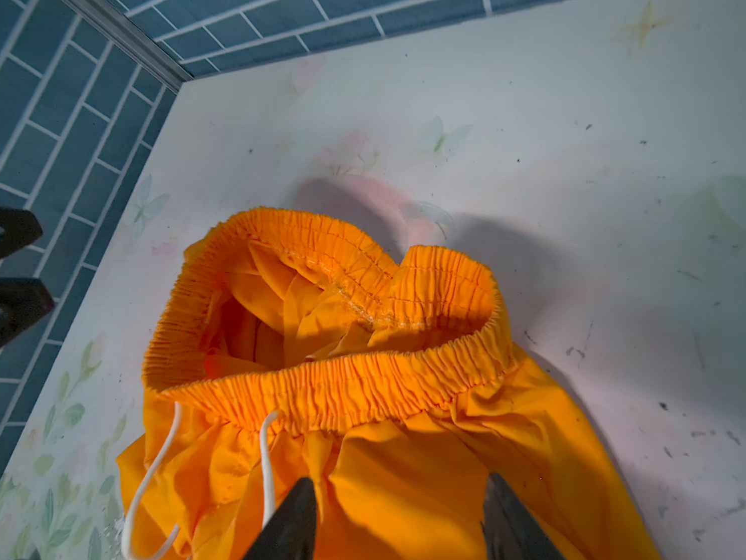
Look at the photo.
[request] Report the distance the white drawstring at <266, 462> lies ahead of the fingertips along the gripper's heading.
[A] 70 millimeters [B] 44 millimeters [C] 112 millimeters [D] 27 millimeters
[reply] A
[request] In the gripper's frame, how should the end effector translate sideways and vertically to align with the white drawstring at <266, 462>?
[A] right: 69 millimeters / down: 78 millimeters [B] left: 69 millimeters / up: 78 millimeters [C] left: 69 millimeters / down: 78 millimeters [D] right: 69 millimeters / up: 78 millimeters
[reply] C
